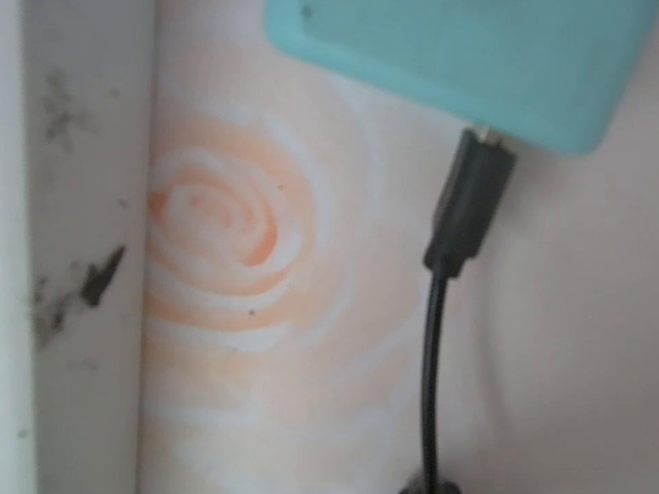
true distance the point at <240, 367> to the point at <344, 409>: 2.2 centimetres
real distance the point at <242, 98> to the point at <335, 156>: 1.7 centimetres
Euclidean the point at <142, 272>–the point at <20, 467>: 3.1 centimetres
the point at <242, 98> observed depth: 8.0 centimetres
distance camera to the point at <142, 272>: 9.4 centimetres
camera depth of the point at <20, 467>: 7.7 centimetres
